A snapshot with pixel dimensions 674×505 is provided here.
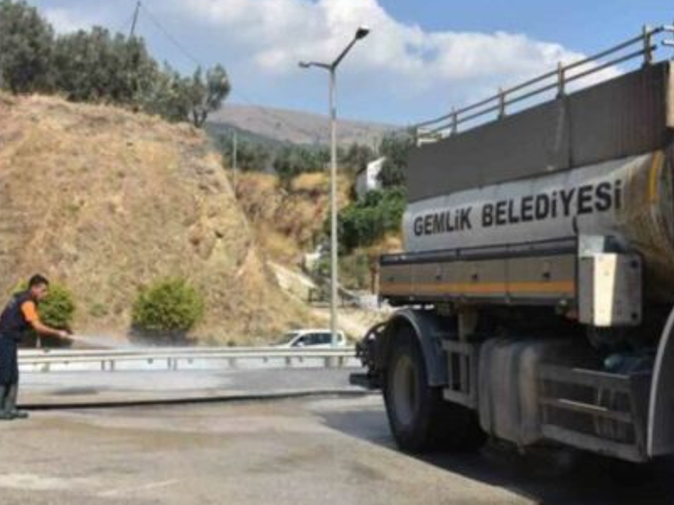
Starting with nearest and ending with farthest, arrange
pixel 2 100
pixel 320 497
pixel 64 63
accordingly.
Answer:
pixel 320 497
pixel 2 100
pixel 64 63

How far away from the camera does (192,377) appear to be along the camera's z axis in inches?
814

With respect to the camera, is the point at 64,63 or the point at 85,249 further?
the point at 64,63

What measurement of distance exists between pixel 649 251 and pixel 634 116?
925 millimetres

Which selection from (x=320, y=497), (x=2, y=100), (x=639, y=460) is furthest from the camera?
(x=2, y=100)

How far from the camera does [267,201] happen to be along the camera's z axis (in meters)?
77.5

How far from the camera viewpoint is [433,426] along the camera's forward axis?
9.85 meters

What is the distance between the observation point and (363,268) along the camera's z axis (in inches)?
2690

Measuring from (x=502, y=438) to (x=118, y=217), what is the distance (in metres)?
34.3

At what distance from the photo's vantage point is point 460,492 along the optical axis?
818 centimetres

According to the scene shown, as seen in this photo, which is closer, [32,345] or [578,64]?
[578,64]

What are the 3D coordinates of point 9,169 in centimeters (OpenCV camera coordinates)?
(-1201, -306, 4054)

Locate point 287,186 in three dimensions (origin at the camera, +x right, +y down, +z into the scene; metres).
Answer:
(-3.54, -4.75, 78.98)

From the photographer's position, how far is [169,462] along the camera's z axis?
9.52m

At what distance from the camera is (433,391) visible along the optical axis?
9.86m

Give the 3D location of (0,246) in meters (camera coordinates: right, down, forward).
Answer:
(-11.79, -0.21, 38.82)

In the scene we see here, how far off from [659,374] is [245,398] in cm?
1026

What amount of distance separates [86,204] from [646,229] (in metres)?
35.9

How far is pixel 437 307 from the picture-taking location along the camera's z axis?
10450mm

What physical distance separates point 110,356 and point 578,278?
62.0 feet

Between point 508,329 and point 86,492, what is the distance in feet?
11.6

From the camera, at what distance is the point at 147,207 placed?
42186 mm

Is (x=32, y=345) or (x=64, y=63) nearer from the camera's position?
(x=32, y=345)
